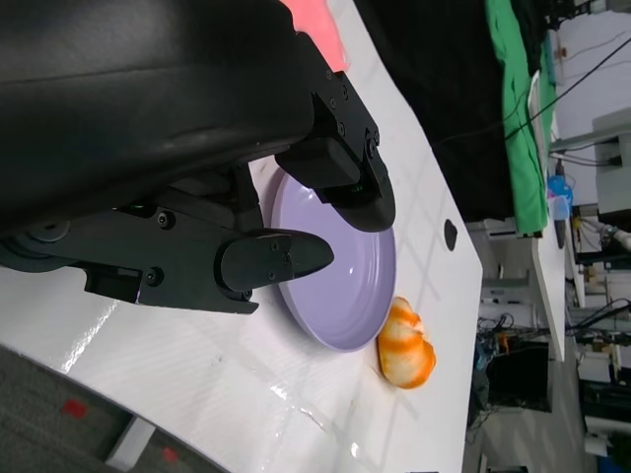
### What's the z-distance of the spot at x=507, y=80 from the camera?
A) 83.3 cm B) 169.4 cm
A)

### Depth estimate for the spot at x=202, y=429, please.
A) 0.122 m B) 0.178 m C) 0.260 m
C)

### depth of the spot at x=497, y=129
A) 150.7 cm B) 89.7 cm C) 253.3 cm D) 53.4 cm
B)

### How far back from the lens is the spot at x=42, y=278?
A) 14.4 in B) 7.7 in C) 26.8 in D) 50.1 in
B)

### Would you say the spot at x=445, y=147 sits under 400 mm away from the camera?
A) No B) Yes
A)

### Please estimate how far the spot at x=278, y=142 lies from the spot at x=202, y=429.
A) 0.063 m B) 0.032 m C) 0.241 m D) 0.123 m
C)

